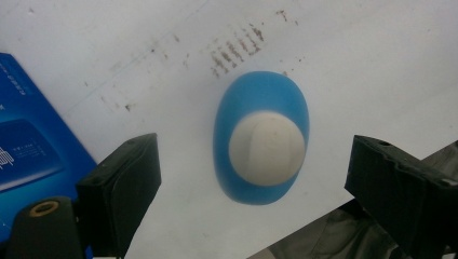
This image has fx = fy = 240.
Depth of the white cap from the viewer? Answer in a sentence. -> The estimated depth of the white cap from the camera is 9 cm.
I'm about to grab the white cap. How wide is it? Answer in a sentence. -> A gripper closing on the white cap needs an opening of about 3 cm.
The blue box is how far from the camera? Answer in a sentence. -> The distance between the camera and the blue box comes out to 24 cm.
